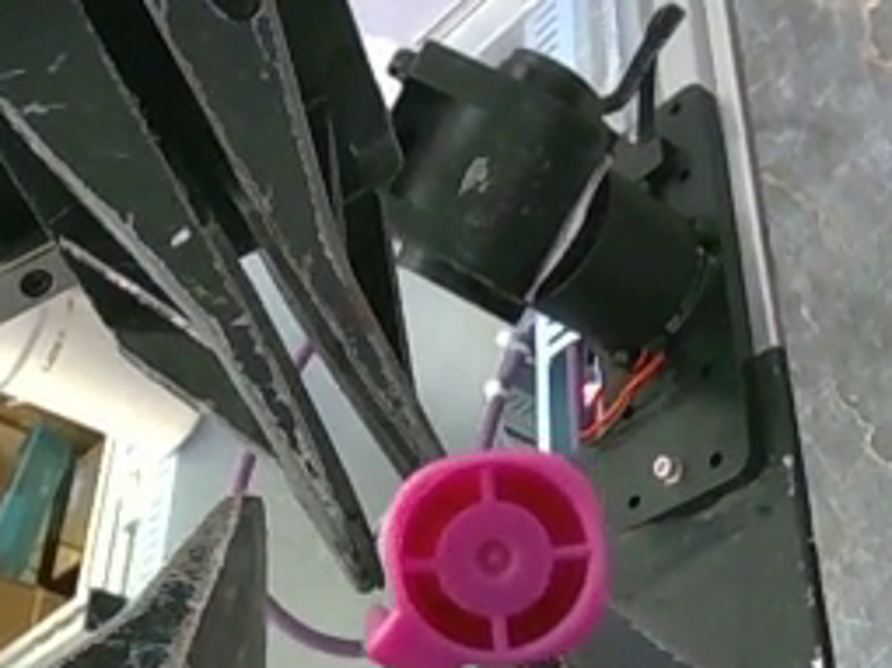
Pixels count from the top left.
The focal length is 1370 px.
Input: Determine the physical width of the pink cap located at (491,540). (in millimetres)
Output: Approximately 15 millimeters.
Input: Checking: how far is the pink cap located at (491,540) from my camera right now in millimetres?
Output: Approximately 93 millimeters.
